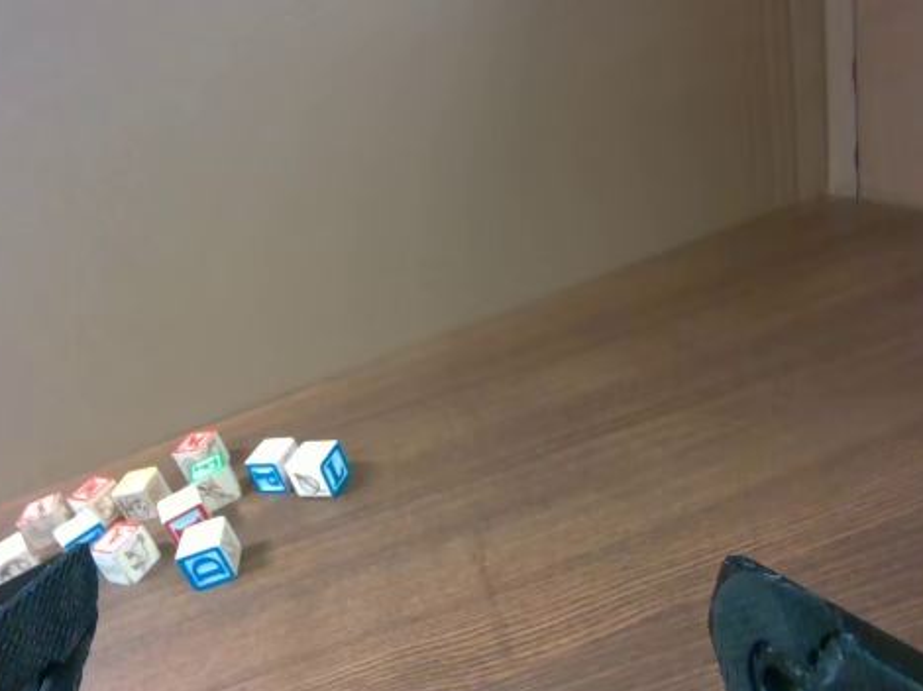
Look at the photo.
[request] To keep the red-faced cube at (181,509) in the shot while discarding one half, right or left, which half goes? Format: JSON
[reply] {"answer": "right"}
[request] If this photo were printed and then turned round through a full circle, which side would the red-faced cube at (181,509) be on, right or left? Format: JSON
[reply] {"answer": "left"}
